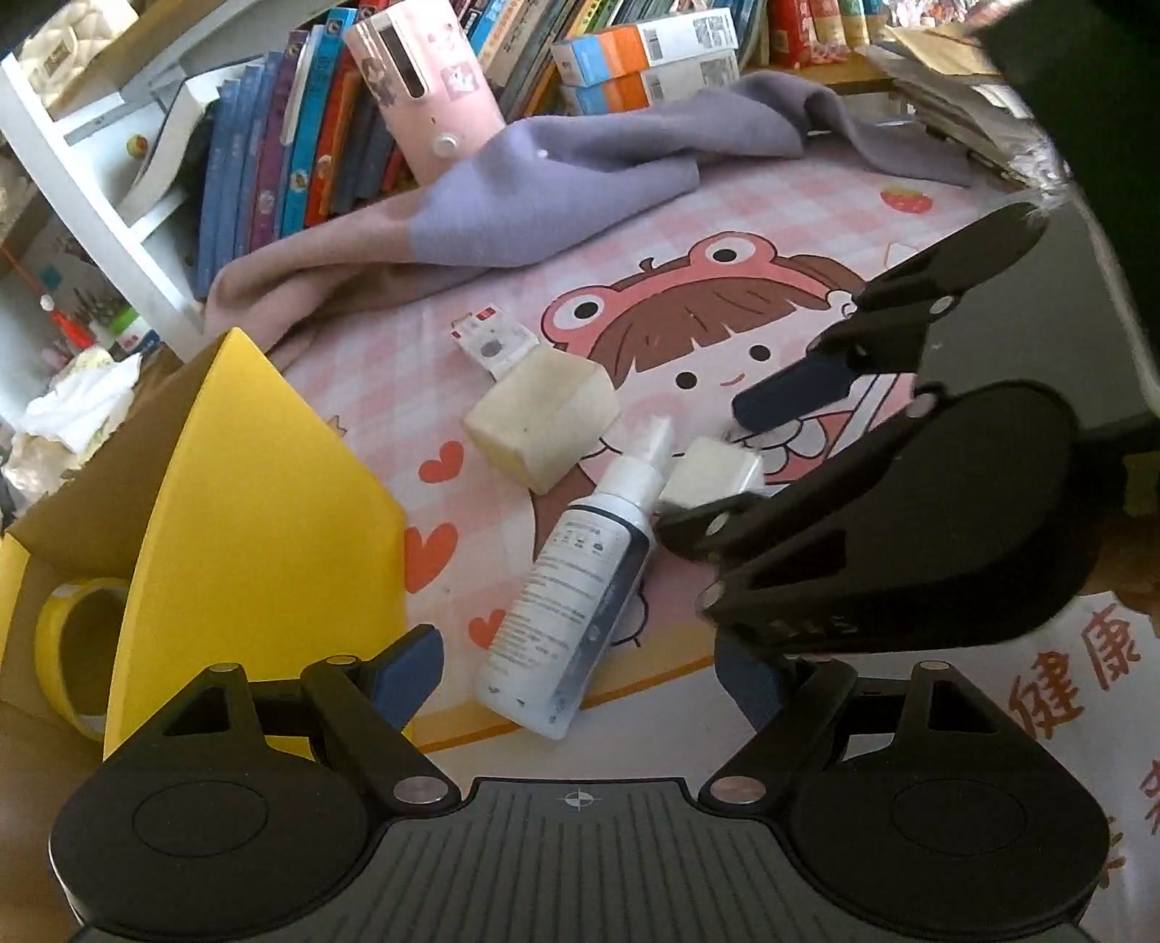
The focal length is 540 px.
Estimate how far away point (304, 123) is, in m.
0.335
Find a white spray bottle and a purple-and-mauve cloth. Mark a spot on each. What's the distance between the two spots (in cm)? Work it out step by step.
White spray bottle: pixel (572, 580), depth: about 15.8 cm
Purple-and-mauve cloth: pixel (566, 189), depth: about 29.2 cm
Difference across the image: about 21.4 cm
Depth difference = 29.2 - 15.8 = 13.4 cm
Straight-line distance = sqrt(difference across the image^2 + depth difference^2) = sqrt(21.4^2 + 13.4^2) = 25.2 cm
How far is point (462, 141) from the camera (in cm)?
32.5
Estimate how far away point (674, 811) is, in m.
0.057
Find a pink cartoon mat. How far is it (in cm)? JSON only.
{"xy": [725, 217], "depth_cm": 29.6}
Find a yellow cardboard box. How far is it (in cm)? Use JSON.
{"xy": [254, 508], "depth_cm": 13.6}
